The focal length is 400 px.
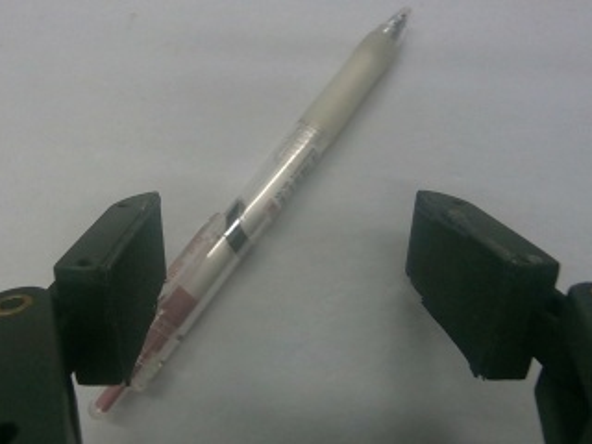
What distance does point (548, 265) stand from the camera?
0.07 metres

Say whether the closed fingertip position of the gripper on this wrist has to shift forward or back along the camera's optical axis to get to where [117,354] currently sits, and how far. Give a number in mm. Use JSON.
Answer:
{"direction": "back", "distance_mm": 46}

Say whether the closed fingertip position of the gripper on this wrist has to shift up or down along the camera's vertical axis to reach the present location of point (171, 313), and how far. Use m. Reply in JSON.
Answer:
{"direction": "down", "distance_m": 0.018}

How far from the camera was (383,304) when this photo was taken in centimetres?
11.1

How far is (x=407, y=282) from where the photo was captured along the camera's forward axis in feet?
0.37

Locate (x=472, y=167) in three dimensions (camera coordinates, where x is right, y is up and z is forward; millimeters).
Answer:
(52, 16, 125)

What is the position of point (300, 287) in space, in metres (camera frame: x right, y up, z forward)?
(0.001, -0.018, 0.113)

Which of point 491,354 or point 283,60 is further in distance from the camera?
point 283,60

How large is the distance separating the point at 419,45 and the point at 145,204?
0.353 feet

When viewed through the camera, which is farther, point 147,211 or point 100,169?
point 100,169

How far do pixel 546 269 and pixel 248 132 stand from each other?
0.295 ft

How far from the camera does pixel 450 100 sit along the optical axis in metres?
0.13

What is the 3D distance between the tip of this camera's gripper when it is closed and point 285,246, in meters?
0.004

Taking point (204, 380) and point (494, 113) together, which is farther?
point (494, 113)

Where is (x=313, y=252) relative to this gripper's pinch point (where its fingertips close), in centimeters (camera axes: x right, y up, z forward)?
(0.7, -0.2, 0.3)

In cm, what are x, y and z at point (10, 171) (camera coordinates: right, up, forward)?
(-9.5, 1.7, 12.5)

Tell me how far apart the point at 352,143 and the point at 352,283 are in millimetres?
44

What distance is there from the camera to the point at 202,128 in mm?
130

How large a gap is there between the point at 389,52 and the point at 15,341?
125 mm

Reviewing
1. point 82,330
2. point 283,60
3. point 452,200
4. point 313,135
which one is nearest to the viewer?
point 82,330

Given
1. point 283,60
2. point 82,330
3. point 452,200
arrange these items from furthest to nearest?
point 283,60
point 452,200
point 82,330

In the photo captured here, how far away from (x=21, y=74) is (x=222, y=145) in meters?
0.08

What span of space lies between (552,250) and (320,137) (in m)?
0.07

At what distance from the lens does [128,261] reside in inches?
2.82

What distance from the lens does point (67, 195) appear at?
0.401 ft

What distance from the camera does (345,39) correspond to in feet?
0.46

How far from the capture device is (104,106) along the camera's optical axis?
133 mm
